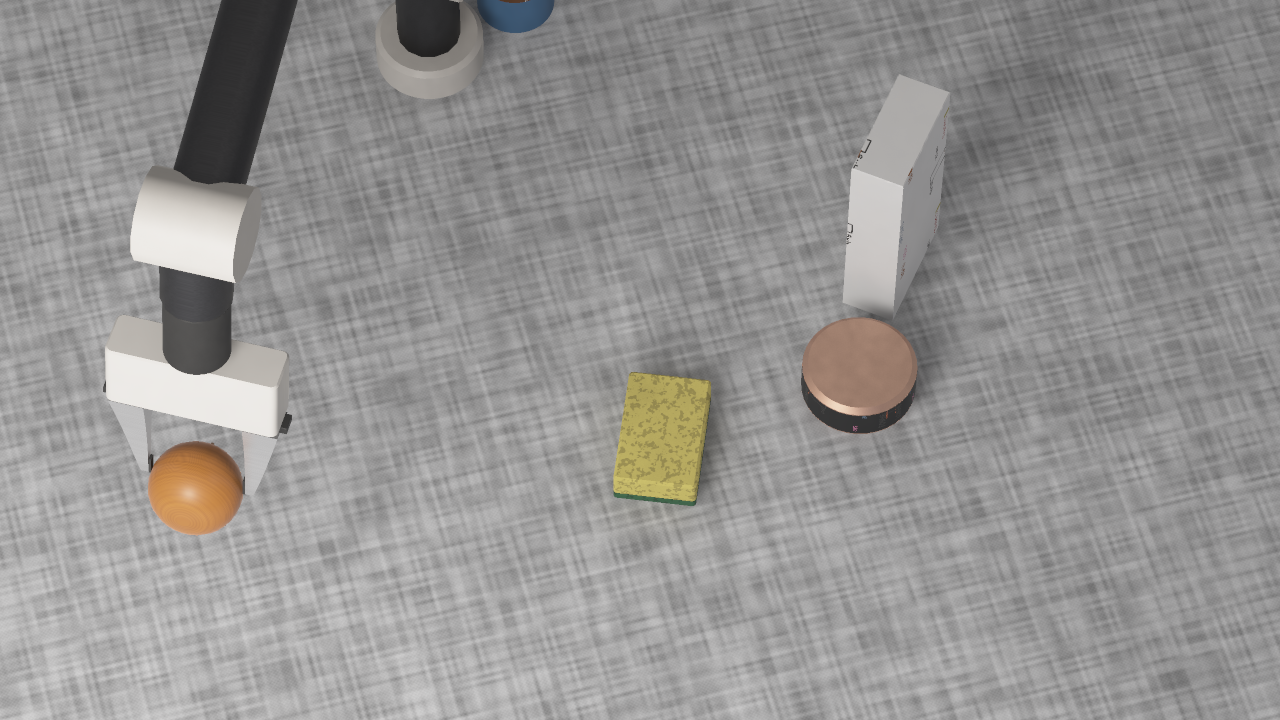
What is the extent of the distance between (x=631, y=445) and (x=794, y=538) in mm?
137

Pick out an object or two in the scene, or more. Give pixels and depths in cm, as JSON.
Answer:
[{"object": "sponge", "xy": [662, 439], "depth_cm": 394.9}, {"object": "box", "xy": [895, 196], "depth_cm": 389.6}]

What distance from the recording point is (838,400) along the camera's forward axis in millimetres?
3958

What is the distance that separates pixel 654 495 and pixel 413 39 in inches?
16.53

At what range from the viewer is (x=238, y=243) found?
3.43 metres

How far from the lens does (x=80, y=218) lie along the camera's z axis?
408.2 cm

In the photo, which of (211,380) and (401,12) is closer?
(211,380)

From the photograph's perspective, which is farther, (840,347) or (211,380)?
(840,347)

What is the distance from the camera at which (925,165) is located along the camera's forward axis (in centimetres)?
393.6

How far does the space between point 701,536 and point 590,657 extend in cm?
12.9

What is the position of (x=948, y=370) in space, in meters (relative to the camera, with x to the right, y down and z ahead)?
(0.229, 0.008, 4.014)

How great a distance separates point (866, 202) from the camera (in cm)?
391.9

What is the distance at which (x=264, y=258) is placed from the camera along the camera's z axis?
4064 mm

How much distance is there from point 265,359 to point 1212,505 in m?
0.79

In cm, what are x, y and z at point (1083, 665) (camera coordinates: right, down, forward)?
(31.9, 22.0, 388.3)

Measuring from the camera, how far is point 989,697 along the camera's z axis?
386.9 centimetres

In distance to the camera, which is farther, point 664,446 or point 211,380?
point 664,446

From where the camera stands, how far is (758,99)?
4.14 m
